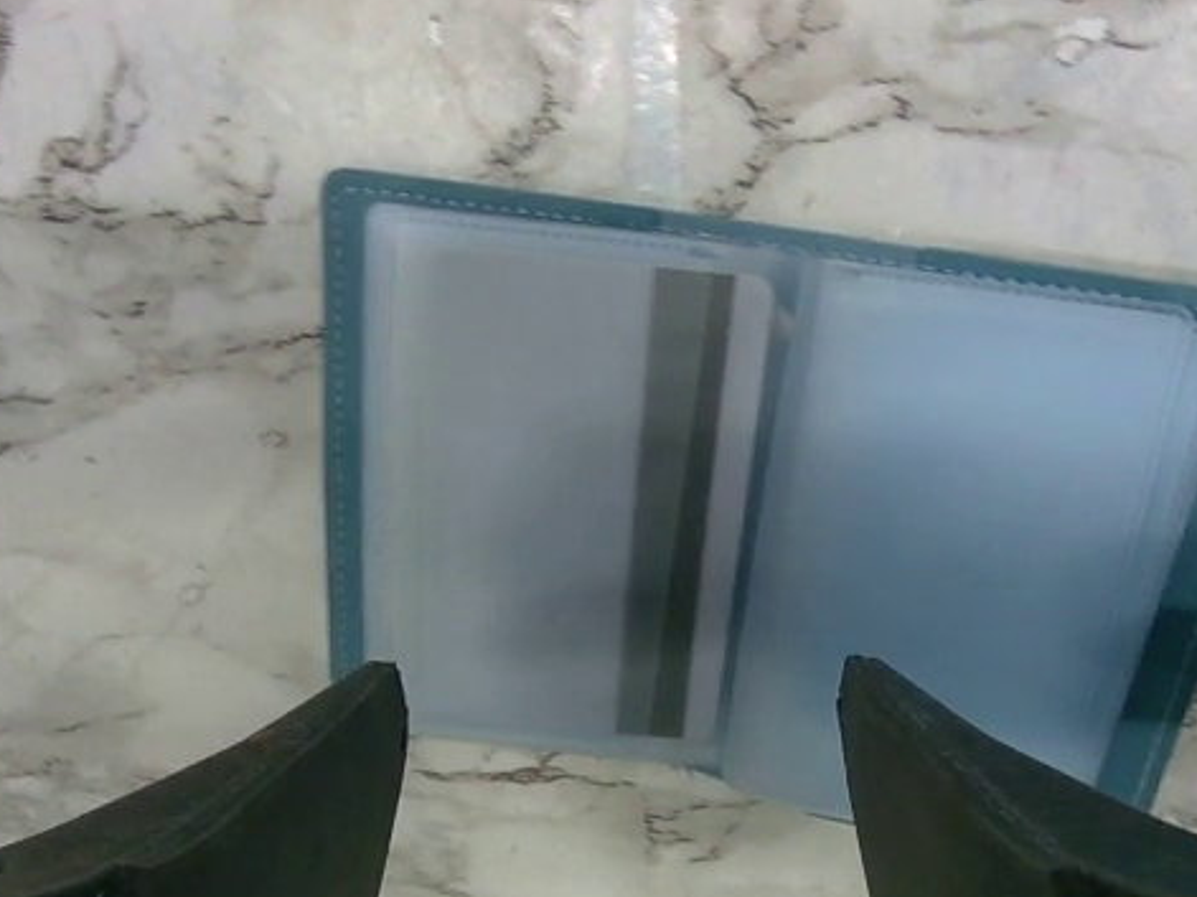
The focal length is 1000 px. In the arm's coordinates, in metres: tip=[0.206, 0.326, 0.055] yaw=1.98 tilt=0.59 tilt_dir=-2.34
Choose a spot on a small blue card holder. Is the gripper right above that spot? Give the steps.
Small blue card holder: at (662, 461)
Where the gripper would land: (667, 611)
Gap right in the image ≈ -0.001 m
Gap up in the image ≈ 0.028 m
Image right, in the arm's axes = (cos(yaw), sin(yaw)) = (cos(1.98), sin(1.98)) = (-0.398, 0.917)
Image up, in the arm's axes = (-sin(yaw), cos(yaw)) = (-0.917, -0.398)
Move = gap right × image right + gap up × image up = -0.001 × (-0.398, 0.917) + 0.028 × (-0.917, -0.398) = (-0.025, -0.012) m
New position = tip + move = (0.206, 0.326) + (-0.025, -0.012) = (0.181, 0.314) m
Distance to move = √((-0.025)² + (-0.012)²) = 0.028 m
Lined up (within 0.02 m)? 0.028 ≥ 0.02, so no
